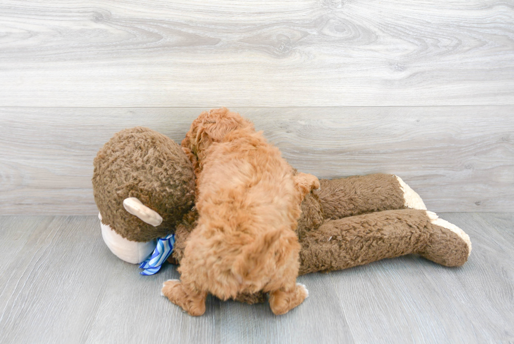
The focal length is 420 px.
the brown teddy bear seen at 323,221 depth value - 71 centimetres.
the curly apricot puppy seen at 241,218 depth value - 51 centimetres.
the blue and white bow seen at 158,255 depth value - 65 centimetres.
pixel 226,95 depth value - 73 centimetres.
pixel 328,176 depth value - 81 centimetres.
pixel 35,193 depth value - 79 centimetres.
